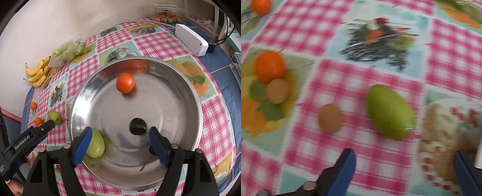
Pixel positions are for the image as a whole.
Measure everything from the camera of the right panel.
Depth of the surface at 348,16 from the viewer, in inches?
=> 9 in.
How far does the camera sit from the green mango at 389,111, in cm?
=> 14 cm.
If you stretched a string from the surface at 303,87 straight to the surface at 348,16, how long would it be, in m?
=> 0.12 m.
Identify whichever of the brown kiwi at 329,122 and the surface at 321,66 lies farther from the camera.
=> The surface at 321,66.
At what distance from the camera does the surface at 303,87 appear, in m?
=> 0.19 m.
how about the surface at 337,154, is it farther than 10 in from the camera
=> No.
